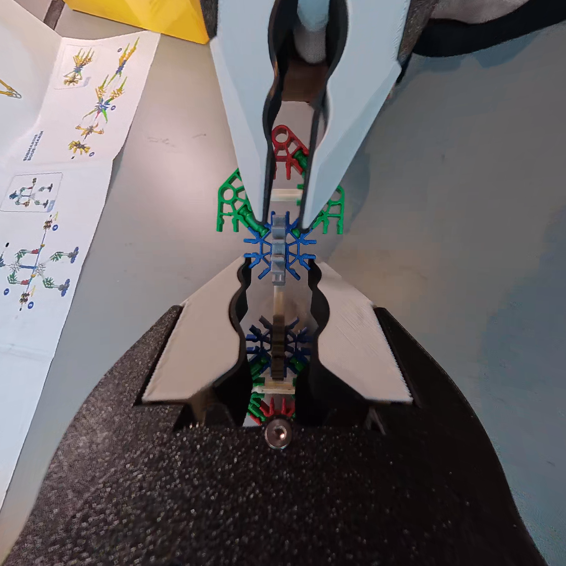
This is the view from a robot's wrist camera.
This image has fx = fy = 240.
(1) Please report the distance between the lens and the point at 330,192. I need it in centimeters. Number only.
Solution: 9.7
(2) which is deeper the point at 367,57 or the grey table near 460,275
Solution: grey table near 460,275
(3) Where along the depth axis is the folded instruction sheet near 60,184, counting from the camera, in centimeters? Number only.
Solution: 24.8
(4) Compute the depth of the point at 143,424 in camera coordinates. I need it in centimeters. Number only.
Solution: 5.7
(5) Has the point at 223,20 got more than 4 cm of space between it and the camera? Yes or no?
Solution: Yes
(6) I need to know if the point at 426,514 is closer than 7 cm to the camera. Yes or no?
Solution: Yes
